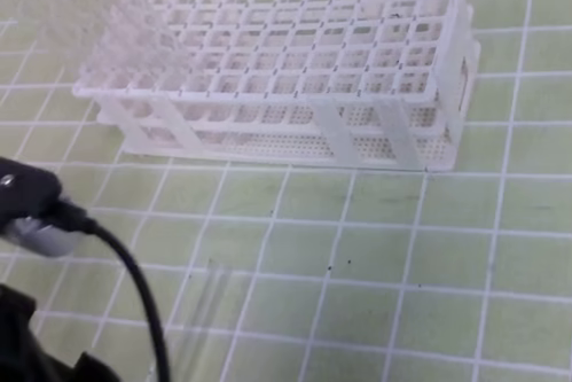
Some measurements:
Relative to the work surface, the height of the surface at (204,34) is 6.1 centimeters.
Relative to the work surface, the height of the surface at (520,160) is 0.0 centimeters.
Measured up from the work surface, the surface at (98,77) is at 6.6 centimeters.
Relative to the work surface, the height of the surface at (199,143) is 1.8 centimeters.
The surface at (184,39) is 6.2 centimeters above the work surface.
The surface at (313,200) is 0.0 centimeters above the work surface.
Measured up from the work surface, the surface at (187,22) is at 6.2 centimeters.
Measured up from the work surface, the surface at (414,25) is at 6.5 centimeters.
